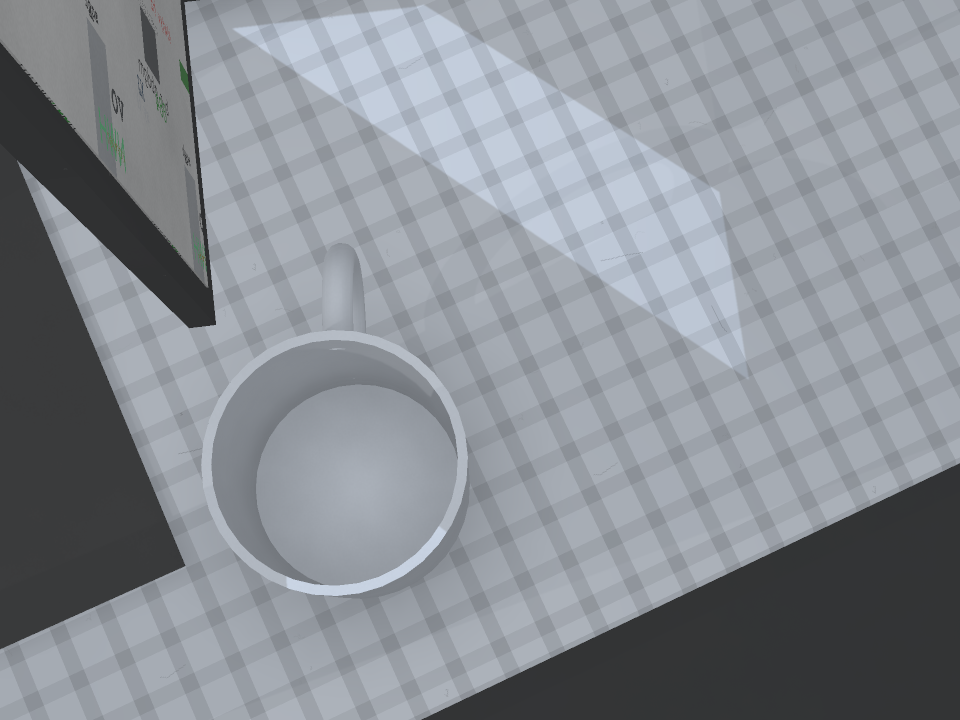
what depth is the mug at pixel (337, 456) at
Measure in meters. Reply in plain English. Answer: Looks like 0.539m.
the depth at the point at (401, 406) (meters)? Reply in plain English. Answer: Estimated at 0.542m.
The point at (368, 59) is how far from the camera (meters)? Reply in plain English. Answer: 0.568m or so.
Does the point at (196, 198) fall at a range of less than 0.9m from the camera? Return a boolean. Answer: True
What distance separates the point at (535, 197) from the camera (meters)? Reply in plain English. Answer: That's 0.559m.
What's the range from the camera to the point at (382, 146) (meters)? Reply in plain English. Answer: I'd say 0.563m.
